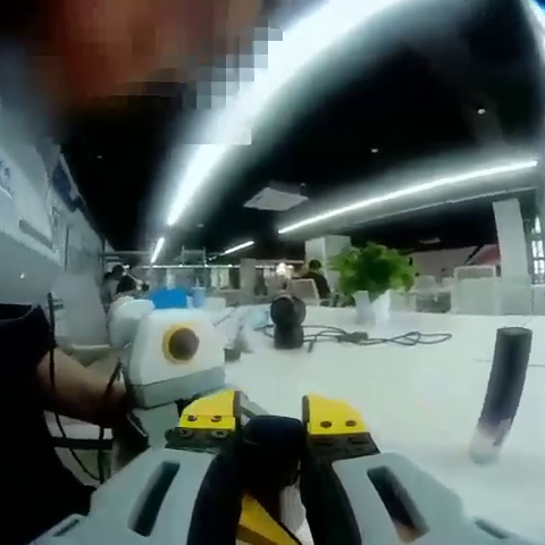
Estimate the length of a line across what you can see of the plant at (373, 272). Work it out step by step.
True span ≈ 18.7 cm
Edge pixels: (366, 244), (379, 294)
Apparent span = √((379 − 366)² + (294 − 244)²) = 52 px
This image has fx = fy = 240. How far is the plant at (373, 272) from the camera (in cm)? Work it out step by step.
Distance from the camera = focal length × true span ÷ apparent span = 240 × 18.7 ÷ 52 = 86.3 cm
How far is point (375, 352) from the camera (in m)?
0.516
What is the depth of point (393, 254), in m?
0.789
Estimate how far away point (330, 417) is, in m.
0.077
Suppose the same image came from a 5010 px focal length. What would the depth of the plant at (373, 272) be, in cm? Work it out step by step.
Distance from the camera = focal length × true span ÷ apparent span = 5010 × 18.7 ÷ 52 = 1801.7 cm
